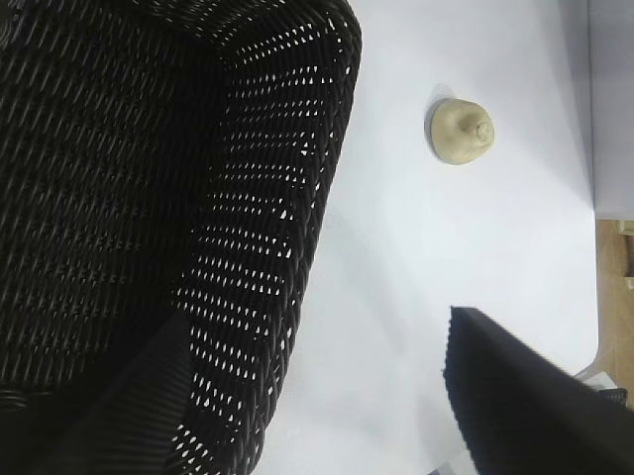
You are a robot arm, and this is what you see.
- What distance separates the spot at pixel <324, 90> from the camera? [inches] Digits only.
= 10.9
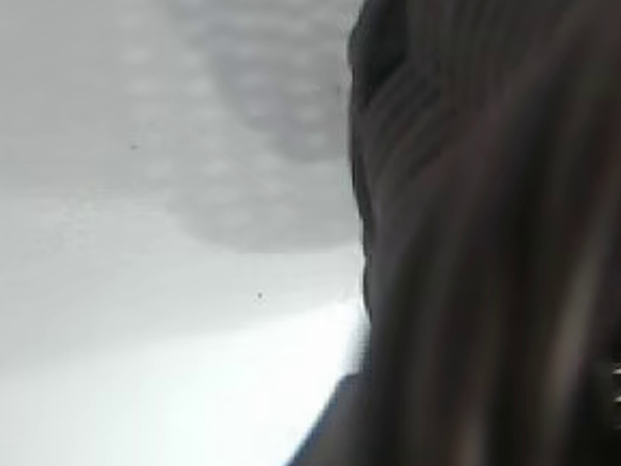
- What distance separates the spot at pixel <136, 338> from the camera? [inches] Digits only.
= 9.4
